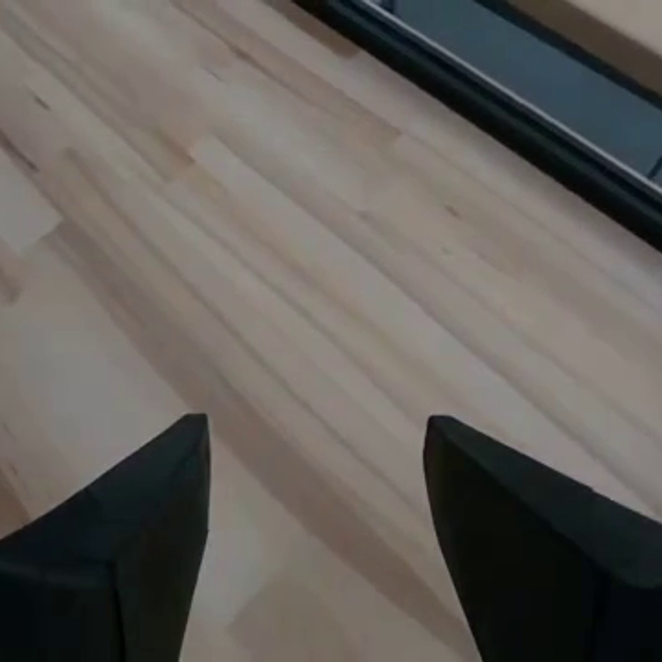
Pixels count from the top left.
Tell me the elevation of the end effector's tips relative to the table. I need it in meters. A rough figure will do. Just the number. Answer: 0.24
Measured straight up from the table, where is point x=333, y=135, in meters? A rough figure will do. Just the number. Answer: 0.00
